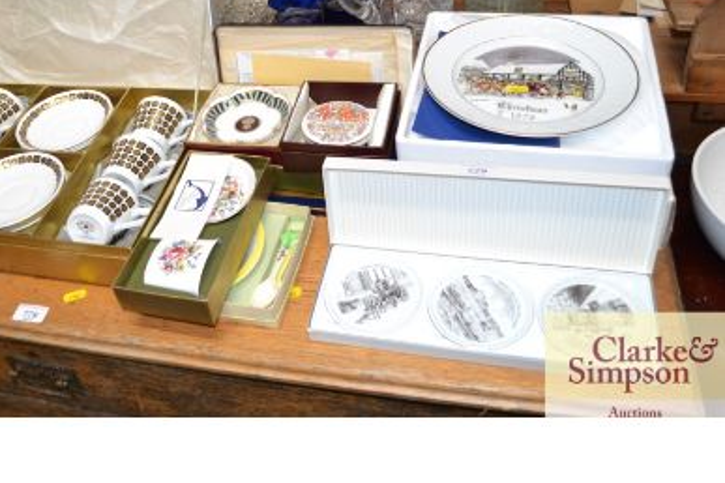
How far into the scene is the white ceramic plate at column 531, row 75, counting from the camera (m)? I'd say 1.28 m.
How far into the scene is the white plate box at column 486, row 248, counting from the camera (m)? I'd say 1.27 m.
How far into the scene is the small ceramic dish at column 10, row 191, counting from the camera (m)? I'd say 1.41 m.
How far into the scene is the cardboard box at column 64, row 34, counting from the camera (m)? I'd say 1.56 m.
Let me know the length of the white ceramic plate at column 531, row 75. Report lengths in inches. Probably 9 in.
